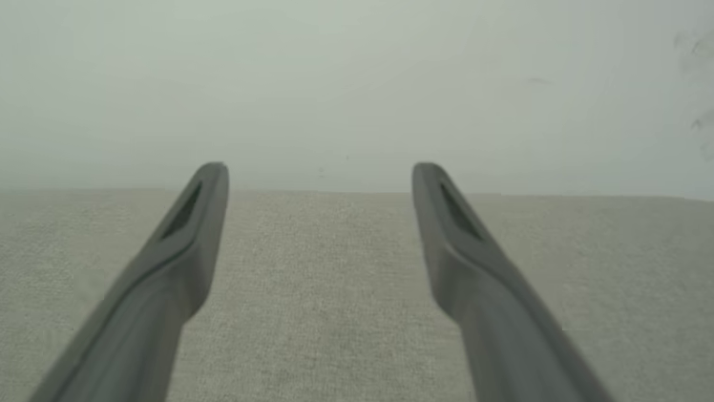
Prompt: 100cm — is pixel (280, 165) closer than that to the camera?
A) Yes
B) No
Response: A) Yes

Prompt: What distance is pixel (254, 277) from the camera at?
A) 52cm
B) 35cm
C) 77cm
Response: B) 35cm

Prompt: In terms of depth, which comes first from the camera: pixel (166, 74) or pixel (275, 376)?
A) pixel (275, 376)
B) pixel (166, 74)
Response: A) pixel (275, 376)

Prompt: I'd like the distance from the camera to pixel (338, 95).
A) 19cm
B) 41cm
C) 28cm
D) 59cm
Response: D) 59cm

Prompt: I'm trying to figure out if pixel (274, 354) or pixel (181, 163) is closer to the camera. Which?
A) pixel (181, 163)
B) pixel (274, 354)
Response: B) pixel (274, 354)

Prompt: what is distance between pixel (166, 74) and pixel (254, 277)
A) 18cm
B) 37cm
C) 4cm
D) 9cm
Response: B) 37cm

